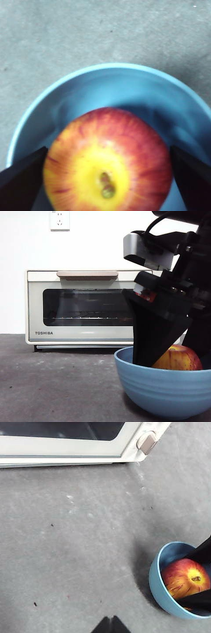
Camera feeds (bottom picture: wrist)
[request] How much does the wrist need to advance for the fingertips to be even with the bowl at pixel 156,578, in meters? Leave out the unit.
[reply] 0.222
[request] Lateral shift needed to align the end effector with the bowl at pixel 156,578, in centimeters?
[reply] right by 6.1
